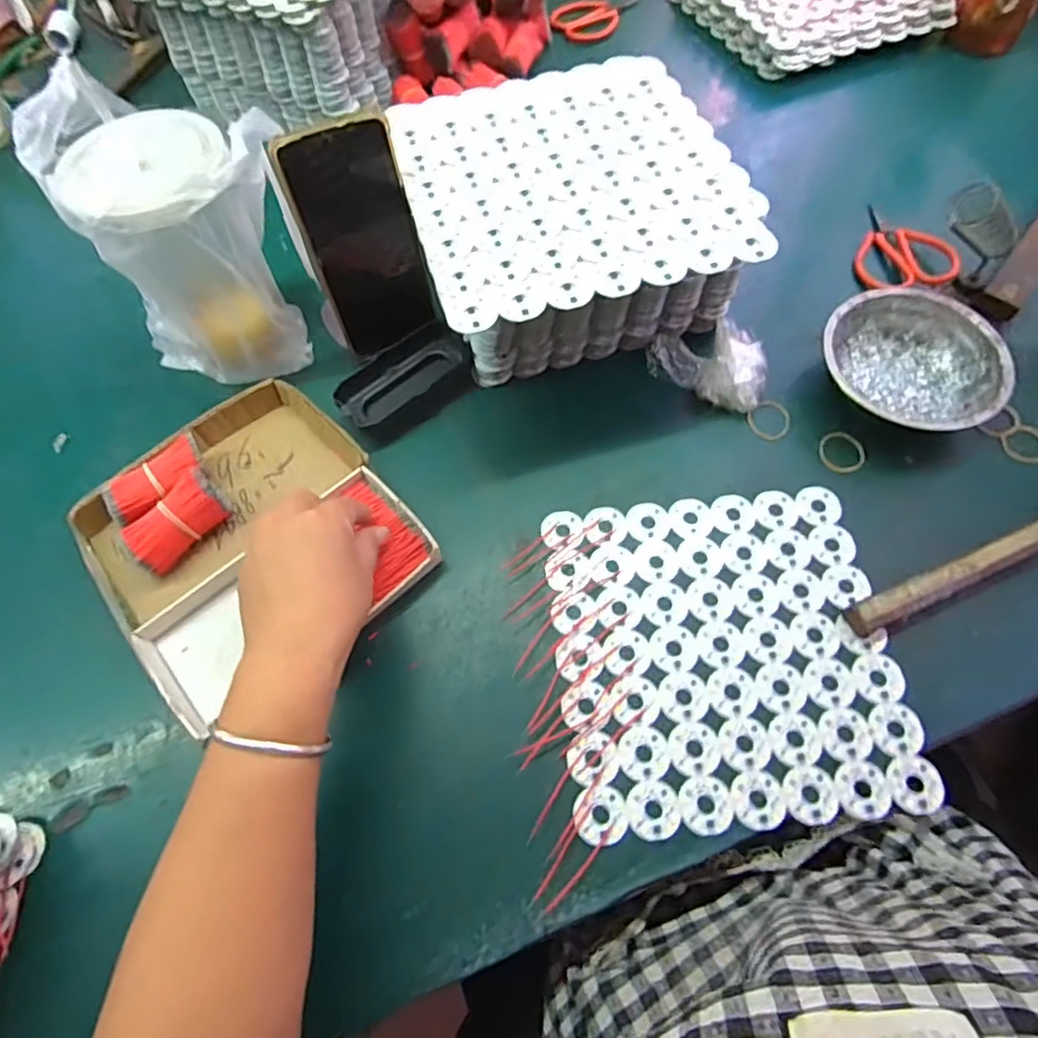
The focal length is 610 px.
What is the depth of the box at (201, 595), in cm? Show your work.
Edge pixels: (120, 631), (366, 456)
Actual span ≈ 21.0 cm
Span in pixels = √((366 - 120)² + (631 - 456)²) = 302 px
Depth = focal length · actual span / span in pixels = 610 · 21.0 / 302 = 42.4 cm
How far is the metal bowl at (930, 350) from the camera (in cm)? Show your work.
Edge pixels: (823, 356), (1013, 357)
Actual span ≈ 14.4 cm
Span in pixels = √((1013 - 823)² + (357 - 356)²) = 190 px
Depth = focal length · actual span / span in pixels = 610 · 14.4 / 190 = 46.2 cm
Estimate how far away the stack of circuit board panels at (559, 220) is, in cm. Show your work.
Edge pixels: (431, 280), (765, 195)
Actual span ≈ 27.1 cm
Span in pixels = √((765 - 431)² + (280 - 195)²) = 345 px
Depth = focal length · actual span / span in pixels = 610 · 27.1 / 345 = 47.9 cm
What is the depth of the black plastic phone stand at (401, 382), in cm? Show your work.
Edge pixels: (342, 414), (459, 335)
Actual span ≈ 11.6 cm
Span in pixels = √((459 - 342)² + (414 - 335)²) = 141 px
Depth = focal length · actual span / span in pixels = 610 · 11.6 / 141 = 50.2 cm
